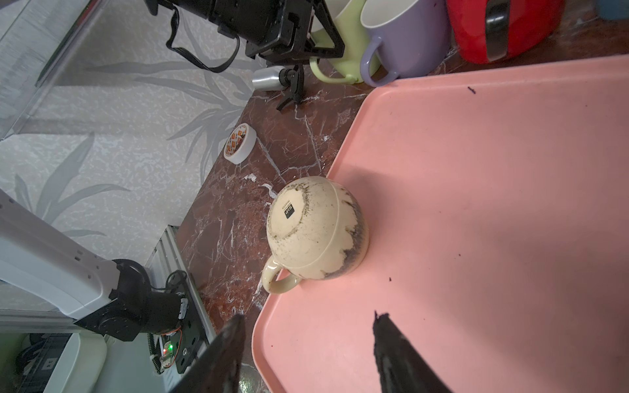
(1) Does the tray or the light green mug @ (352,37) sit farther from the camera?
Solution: the light green mug
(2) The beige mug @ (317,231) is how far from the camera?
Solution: 19.1 cm
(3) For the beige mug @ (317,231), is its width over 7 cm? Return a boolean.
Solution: true
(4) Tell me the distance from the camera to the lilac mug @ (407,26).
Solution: 23.3 cm
